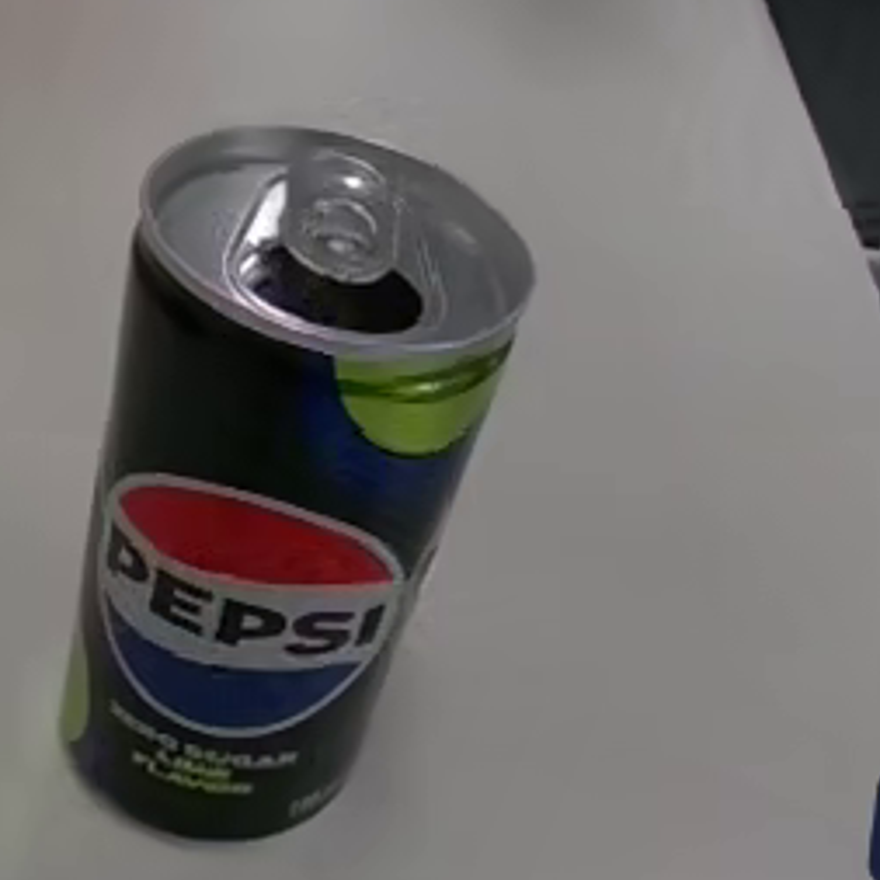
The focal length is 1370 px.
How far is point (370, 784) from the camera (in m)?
0.239
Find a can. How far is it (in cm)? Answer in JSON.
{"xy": [300, 380], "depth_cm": 16.2}
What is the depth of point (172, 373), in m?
0.169
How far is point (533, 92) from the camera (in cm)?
48.7
